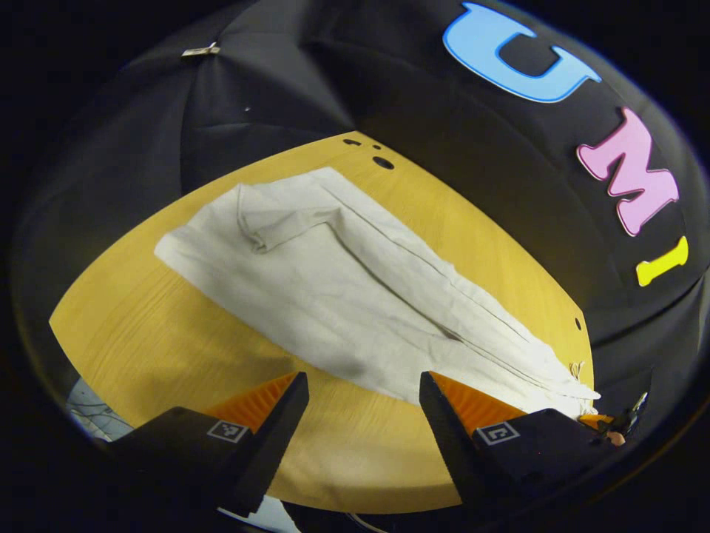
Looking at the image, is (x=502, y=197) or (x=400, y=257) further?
(x=502, y=197)

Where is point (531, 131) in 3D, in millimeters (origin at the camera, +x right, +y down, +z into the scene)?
(389, -350, 334)

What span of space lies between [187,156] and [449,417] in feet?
2.32

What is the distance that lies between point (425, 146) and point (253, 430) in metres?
0.69

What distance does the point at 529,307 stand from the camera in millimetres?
394

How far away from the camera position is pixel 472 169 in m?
0.52

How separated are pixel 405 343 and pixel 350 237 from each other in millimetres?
155

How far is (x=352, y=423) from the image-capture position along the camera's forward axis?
0.15m

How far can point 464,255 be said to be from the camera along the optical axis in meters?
0.39

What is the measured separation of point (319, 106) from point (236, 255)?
584 millimetres

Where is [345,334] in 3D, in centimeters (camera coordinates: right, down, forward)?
(-0.9, 6.8, 20.3)

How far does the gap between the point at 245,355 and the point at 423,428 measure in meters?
0.17

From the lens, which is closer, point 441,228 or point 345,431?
point 345,431

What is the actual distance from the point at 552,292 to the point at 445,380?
0.67 m

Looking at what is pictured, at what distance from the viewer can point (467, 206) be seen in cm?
57.0

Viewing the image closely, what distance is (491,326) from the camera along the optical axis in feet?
0.95

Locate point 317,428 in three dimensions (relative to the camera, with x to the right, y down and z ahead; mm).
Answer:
(-30, 138, 138)

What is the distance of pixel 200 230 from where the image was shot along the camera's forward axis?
0.20m

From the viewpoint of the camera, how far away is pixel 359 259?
270mm

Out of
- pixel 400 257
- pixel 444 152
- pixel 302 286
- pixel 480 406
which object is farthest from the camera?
pixel 444 152

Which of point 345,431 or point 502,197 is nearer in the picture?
point 345,431

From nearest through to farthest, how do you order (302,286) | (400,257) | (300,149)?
(302,286) → (400,257) → (300,149)

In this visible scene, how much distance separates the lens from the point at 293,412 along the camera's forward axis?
0.341 feet
